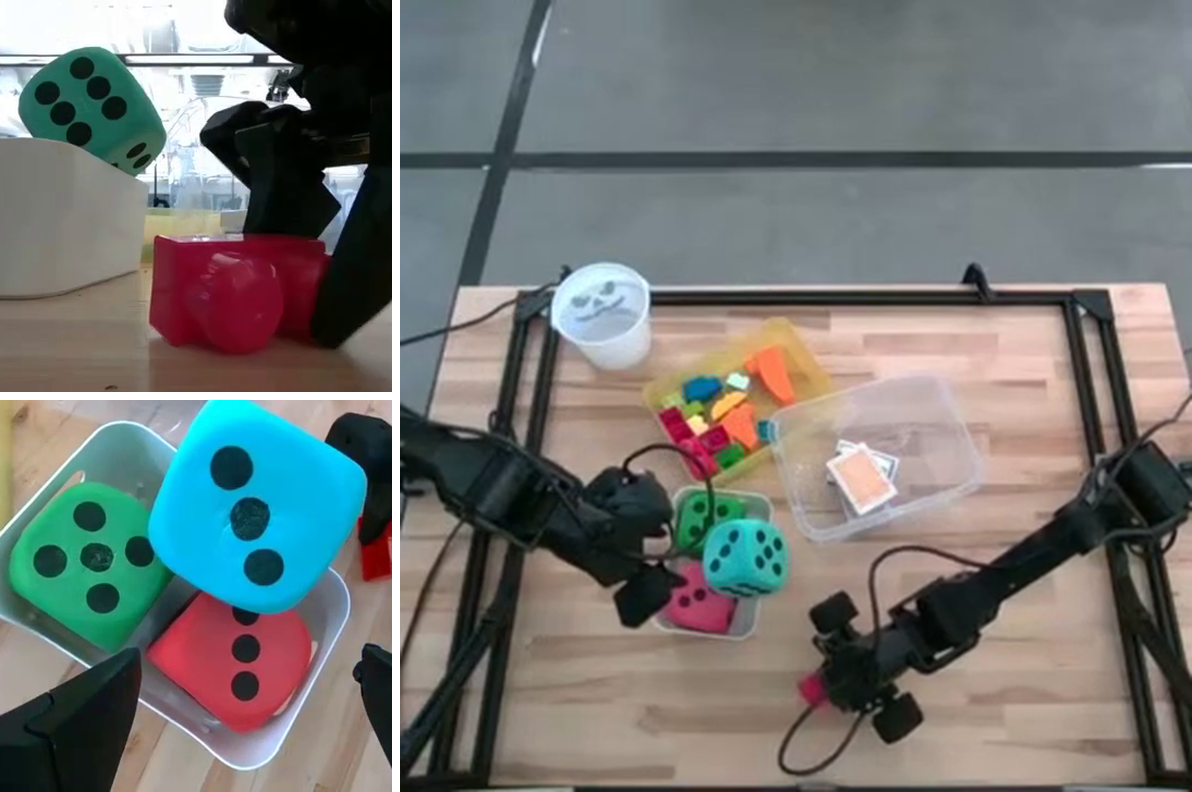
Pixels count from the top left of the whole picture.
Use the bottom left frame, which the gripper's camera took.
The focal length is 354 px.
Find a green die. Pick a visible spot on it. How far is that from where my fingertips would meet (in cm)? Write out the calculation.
Where the fingertips would meet: pixel (249, 660), depth ≈ 11.0 cm
Green die: pixel (86, 563), depth ≈ 19.4 cm
Forward = object depth - fingertip depth = 19.4 - 11.0 = 8.4 cm
Right of the fingertips ≈ -8.2 cm
Down from the fingertips ≈ -3.8 cm
Total distance = √(forward² + right² + down²) = √(8.4² + (-8.2)² + (-3.8)²) = 12.3 cm
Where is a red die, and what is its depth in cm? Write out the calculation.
Position in the image: (240, 659)
Edge pixels: (187, 607), (290, 694)
Apparent size = √((290 - 187)² + (694 - 607)²) = 135 px
Real size ≈ 8.1 cm
Depth = focal length × real size / apparent size = 354 × 8.1 / 135 = 21.2 cm
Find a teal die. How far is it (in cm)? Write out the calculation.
Position in the image: (254, 507)
Edge pixels: (208, 592), (299, 428)
Apparent size = √((299 - 208)² + (592 - 428)²) = 188 px
Real size ≈ 7.8 cm
Depth = focal length × real size / apparent size = 354 × 7.8 / 188 = 14.7 cm
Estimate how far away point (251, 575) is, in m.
0.159
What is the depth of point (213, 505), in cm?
14.8
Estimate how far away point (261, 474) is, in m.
0.142
